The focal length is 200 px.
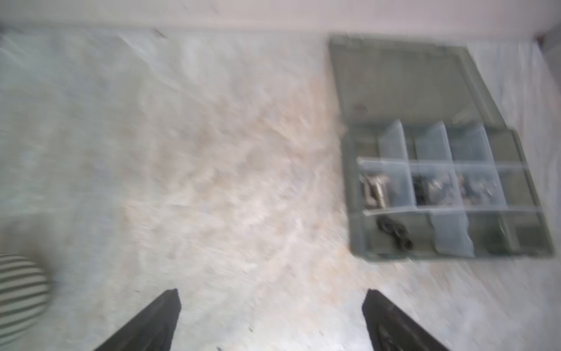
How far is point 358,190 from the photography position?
10.96 inches

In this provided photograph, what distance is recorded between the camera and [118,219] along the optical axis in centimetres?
28.5

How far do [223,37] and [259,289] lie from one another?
425 millimetres

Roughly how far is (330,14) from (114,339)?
52.7 cm

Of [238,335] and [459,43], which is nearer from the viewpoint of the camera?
[238,335]

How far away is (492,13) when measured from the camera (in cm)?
42.5

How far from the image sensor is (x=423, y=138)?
34.2cm

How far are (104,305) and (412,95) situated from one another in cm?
60.3

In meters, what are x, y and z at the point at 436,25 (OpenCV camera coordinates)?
(0.365, -0.333, 0.434)

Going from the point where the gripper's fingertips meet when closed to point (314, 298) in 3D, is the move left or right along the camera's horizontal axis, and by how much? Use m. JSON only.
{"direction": "right", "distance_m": 0.064}

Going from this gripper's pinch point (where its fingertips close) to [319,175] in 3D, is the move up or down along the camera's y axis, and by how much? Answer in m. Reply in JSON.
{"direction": "up", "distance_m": 0.066}

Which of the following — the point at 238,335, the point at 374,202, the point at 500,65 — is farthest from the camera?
the point at 500,65

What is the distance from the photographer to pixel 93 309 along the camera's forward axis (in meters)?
0.257

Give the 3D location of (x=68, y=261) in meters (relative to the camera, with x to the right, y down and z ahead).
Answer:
(-0.277, 0.096, 0.267)

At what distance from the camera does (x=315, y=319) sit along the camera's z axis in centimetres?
28.0

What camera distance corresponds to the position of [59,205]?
282 mm

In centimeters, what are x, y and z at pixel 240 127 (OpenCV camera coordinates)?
(-5.3, -9.3, 33.6)

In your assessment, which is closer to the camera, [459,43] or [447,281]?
[447,281]

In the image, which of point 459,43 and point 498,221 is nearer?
point 498,221

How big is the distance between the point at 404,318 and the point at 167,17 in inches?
20.45

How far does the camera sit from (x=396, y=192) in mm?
310

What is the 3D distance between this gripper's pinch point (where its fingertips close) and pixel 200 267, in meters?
0.220

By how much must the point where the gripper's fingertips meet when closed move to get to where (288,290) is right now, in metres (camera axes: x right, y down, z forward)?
(0.026, 0.090, 0.191)

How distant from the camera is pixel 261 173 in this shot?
1.053 ft

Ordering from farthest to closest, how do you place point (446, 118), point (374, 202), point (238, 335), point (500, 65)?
point (500, 65) > point (446, 118) > point (374, 202) > point (238, 335)

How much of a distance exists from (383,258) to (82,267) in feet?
1.394

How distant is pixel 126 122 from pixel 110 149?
48mm
